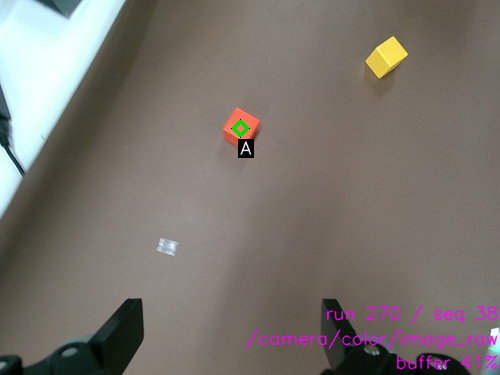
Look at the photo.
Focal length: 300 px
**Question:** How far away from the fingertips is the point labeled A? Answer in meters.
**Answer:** About 0.407 m

